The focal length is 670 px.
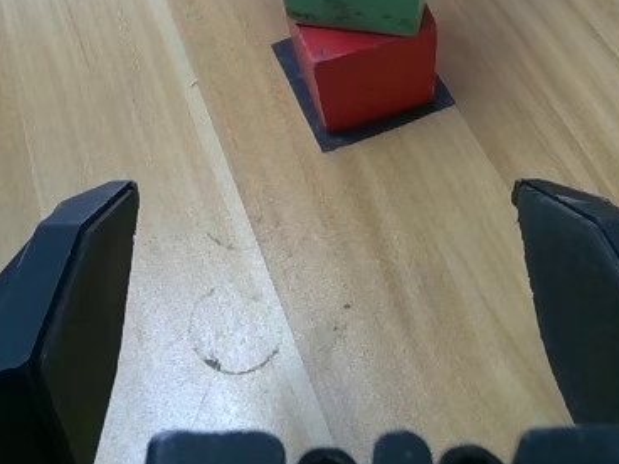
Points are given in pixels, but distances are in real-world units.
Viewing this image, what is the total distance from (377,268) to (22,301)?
0.140 metres

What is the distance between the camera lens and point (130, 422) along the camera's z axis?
0.200 meters

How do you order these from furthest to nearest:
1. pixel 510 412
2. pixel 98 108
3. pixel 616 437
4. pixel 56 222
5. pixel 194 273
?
pixel 98 108, pixel 194 273, pixel 510 412, pixel 56 222, pixel 616 437

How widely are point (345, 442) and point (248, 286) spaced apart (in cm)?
5.6

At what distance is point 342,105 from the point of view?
0.222 m

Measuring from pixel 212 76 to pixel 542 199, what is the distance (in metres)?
0.166

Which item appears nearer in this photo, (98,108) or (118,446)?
(118,446)

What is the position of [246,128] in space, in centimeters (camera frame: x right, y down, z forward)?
(-2.3, -3.8, 24.0)

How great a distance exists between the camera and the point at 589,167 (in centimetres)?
21.9

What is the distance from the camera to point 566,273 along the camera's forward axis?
10.7cm

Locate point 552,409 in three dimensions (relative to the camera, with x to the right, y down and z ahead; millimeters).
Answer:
(66, 48, 189)

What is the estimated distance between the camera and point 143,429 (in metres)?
0.199

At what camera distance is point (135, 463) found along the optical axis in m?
0.195

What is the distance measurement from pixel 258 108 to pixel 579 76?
114mm

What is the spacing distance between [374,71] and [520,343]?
0.093 meters

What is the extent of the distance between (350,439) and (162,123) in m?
0.131

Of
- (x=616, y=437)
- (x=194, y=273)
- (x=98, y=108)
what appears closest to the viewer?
(x=616, y=437)

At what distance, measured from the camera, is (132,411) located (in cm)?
20.1

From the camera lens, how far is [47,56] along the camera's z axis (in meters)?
0.265

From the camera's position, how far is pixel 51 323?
84mm

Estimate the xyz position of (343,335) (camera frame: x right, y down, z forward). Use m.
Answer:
(0.010, 0.031, 0.204)

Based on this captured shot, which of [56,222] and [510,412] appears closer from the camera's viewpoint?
[56,222]

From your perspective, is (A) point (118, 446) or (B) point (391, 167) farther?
(B) point (391, 167)
